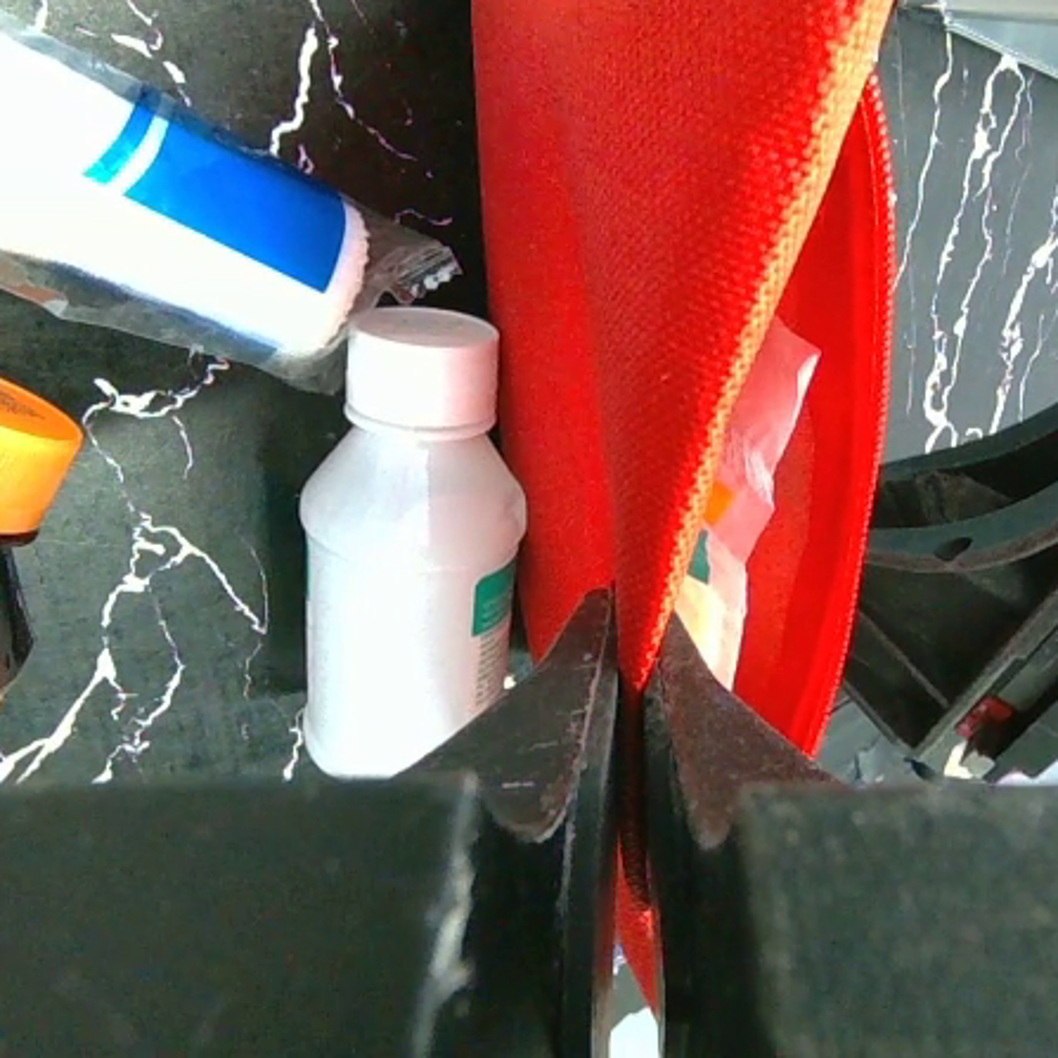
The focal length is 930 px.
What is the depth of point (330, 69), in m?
0.170
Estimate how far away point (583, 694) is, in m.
0.099
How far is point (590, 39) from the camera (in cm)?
11.8
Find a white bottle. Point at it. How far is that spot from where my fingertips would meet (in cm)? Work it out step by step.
Where the fingertips would meet: pixel (632, 614), depth ≈ 14.9 cm
White bottle: pixel (415, 519), depth ≈ 17.2 cm
Ahead = object depth - fingertip depth = 17.2 - 14.9 = 2.3 cm
Right of the fingertips ≈ -4.1 cm
Down from the fingertips ≈ -1.5 cm
Straight-line distance = √(ahead² + right² + down²) = √(2.3² + (-4.1)² + (-1.5)²) = 4.9 cm
